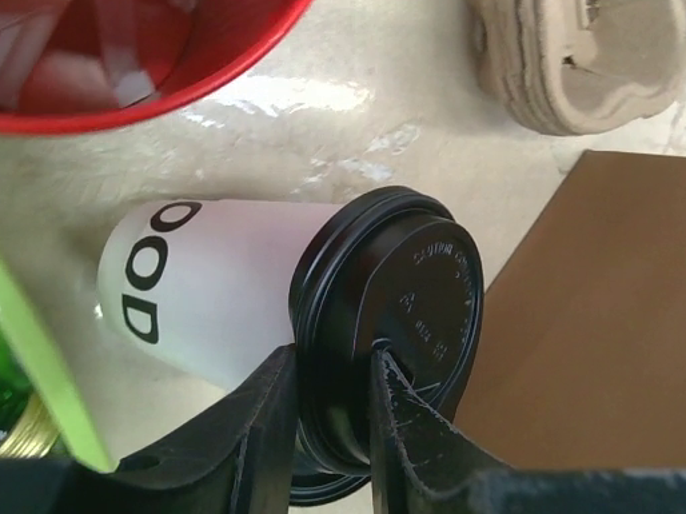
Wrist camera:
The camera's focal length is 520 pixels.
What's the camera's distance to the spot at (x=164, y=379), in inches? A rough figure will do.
10 inches

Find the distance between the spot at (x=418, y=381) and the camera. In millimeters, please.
159 millimeters

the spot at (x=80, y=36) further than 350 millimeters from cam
No

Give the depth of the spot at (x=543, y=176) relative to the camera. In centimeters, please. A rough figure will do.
33 centimeters

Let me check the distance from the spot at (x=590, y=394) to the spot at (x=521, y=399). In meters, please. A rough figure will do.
0.04 meters

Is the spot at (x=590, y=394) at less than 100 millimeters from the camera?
No

